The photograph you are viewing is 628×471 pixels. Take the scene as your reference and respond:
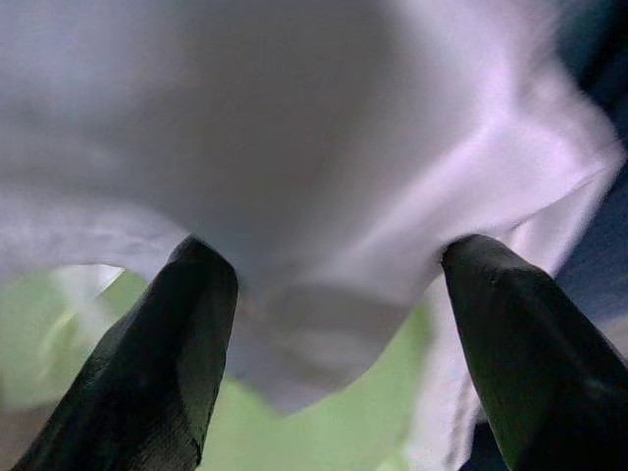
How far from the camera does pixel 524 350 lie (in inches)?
2.57

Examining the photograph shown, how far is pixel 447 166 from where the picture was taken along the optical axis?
8.5 centimetres

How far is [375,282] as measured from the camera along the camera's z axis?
10.1 cm

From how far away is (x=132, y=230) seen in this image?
0.09 metres

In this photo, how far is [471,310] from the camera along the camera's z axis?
0.278 feet

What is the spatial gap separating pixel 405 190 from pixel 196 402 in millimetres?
59

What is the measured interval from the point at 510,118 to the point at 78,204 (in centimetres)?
9.4

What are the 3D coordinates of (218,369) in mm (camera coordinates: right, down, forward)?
(-20, 29, 84)

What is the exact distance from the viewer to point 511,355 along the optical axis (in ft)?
0.23

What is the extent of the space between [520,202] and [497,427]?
0.05m

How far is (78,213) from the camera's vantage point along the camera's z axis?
0.09 m

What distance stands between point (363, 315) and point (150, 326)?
59 millimetres

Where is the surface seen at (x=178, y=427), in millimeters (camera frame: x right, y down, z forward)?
(-22, 31, 63)

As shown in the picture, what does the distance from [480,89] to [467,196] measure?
0.02m

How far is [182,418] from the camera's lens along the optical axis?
0.06 metres

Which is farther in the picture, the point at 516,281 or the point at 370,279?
the point at 370,279

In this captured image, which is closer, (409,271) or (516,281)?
(516,281)

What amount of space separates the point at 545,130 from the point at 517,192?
0.01 meters

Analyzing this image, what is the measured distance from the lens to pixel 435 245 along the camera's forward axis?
9.5 centimetres

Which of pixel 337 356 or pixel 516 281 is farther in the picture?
pixel 337 356

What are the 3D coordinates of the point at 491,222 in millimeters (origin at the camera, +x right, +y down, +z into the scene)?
(42, -2, 95)
